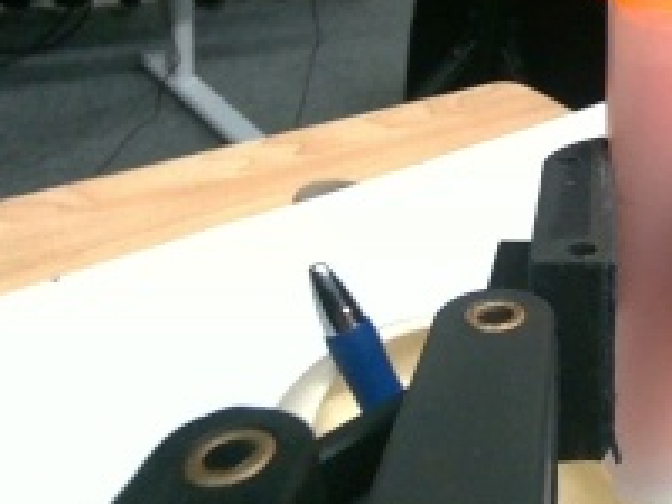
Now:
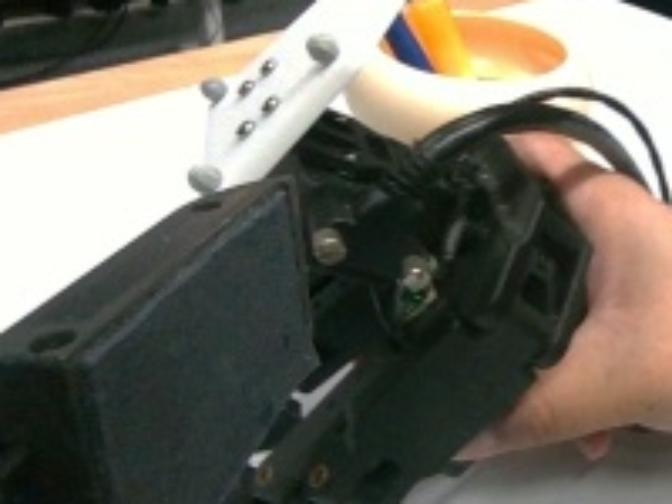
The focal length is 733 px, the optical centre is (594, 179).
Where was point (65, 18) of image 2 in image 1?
[20, 9]
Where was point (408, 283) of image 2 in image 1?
out of view
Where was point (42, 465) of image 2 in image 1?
on the gripper
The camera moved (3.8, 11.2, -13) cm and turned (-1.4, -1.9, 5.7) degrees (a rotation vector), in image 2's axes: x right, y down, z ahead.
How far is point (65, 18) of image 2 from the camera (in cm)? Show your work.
Same point in image 1: (20, 9)
Lens distortion: too large to triangulate
Depth: about 197.6 cm
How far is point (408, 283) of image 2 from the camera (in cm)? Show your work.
Same point in image 1: out of view, so can't triangulate
Depth: about 17.0 cm
